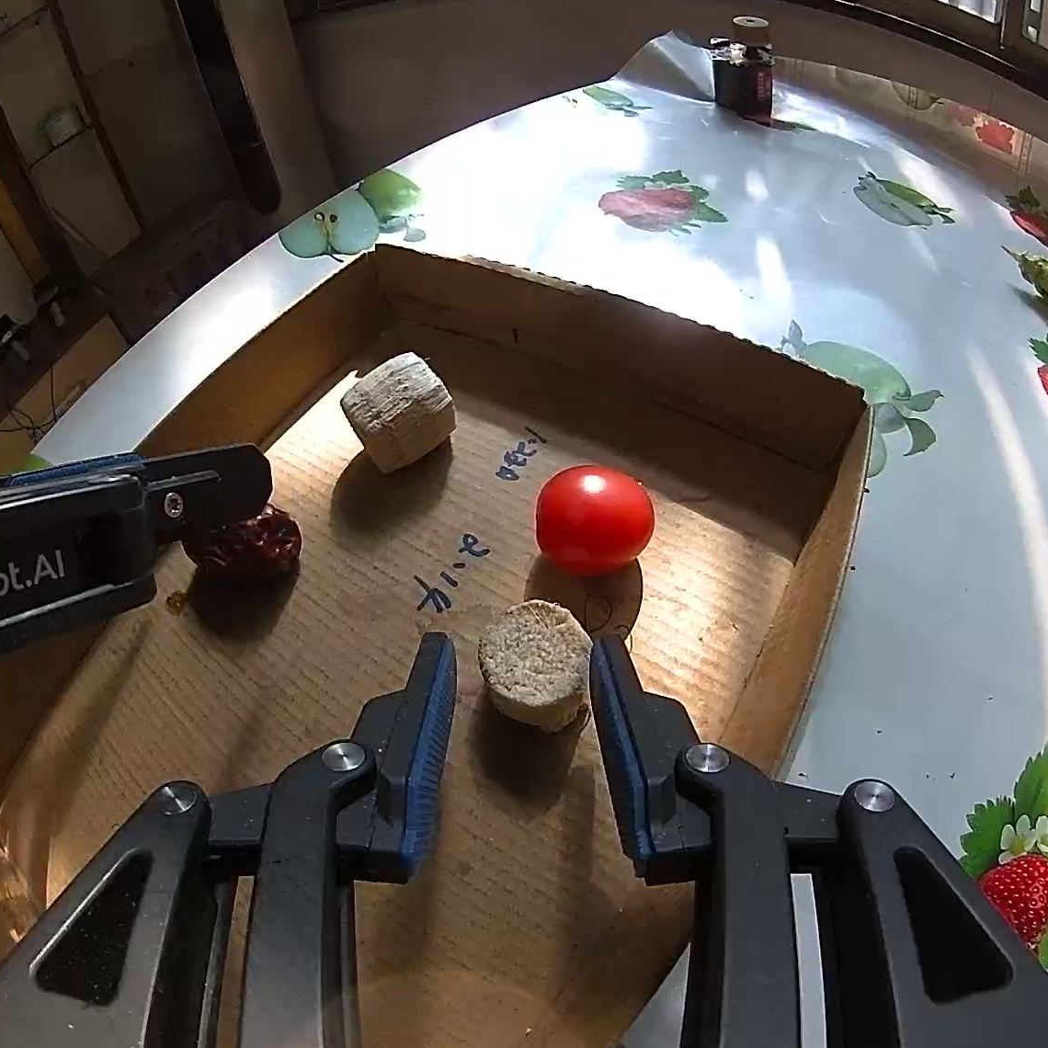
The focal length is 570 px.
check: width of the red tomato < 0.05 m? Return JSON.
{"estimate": true}
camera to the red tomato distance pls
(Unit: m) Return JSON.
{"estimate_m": 0.142}
